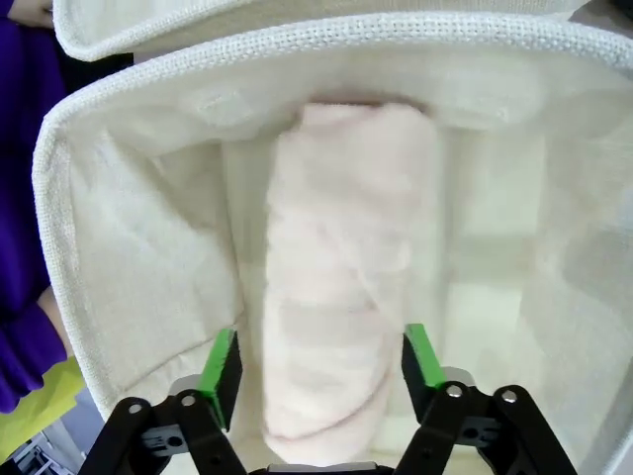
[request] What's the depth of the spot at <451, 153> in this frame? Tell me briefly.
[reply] Roughly 0.184 meters from the viewpoint.
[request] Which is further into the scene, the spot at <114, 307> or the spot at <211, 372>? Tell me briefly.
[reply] Farther: the spot at <114, 307>
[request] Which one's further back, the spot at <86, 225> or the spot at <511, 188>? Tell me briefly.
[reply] The spot at <511, 188>, by depth.
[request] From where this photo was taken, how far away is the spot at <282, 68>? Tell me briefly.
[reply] The spot at <282, 68> sits about 0.091 meters away.
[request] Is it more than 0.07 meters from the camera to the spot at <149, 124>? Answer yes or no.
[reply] Yes
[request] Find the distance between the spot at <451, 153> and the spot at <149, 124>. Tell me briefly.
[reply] 0.152 meters or so.
